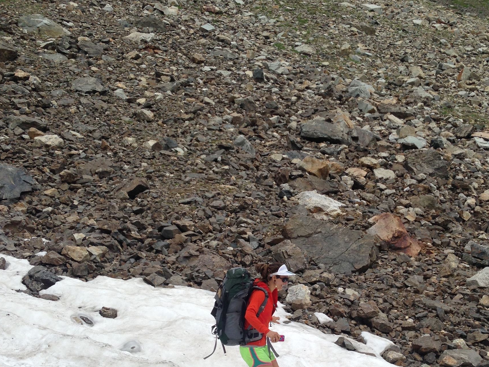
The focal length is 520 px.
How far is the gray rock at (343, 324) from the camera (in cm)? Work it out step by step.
Endpoints: (334, 328), (350, 328)
Physical span: about 26.1 cm
Span in pixels = 350 - 334 = 16 px
Distance from the camera = focal length * physical span / span in pixels = 520 * 26.1 / 16 = 848.2 cm
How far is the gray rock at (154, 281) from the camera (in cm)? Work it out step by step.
Endpoints: (144, 276), (162, 285)
Physical span: about 32.6 cm
Span in pixels = sqrt((162 - 144)^2 + (285 - 276)^2) = 20 px
Distance from the camera = focal length * physical span / span in pixels = 520 * 32.6 / 20 = 847.6 cm
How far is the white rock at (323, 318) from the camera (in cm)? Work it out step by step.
Endpoints: (314, 312), (330, 323)
Physical span: about 32.6 cm
Span in pixels = sqrt((330 - 314)^2 + (323 - 312)^2) = 19 px
Distance from the camera = focal length * physical span / span in pixels = 520 * 32.6 / 19 = 892.2 cm
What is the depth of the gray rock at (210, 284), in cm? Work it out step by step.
Endpoints: (200, 286), (218, 286)
Physical span: about 30.2 cm
Span in pixels = 218 - 200 = 18 px
Distance from the camera = focal length * physical span / span in pixels = 520 * 30.2 / 18 = 872.4 cm
